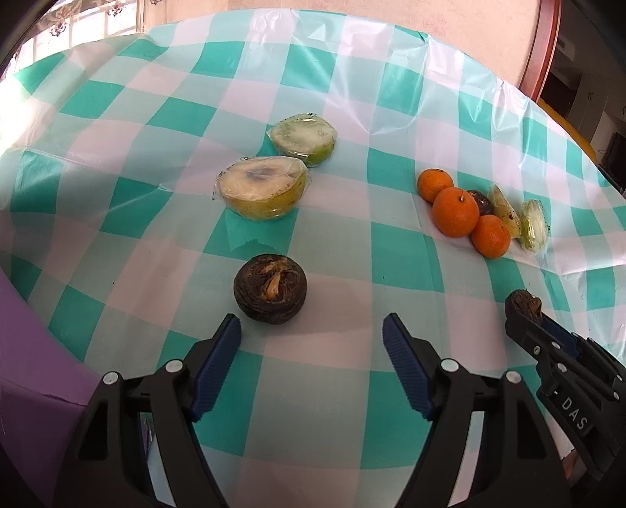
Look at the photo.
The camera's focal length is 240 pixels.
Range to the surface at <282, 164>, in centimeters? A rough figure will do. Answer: ~16 centimeters.
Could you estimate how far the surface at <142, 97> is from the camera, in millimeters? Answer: ~156 millimeters.
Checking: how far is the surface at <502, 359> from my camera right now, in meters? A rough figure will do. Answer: ~0.12 meters.
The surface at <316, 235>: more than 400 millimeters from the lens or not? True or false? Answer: False.
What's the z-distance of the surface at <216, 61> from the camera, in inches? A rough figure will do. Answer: ~8 inches.
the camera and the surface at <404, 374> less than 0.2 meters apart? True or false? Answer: True.
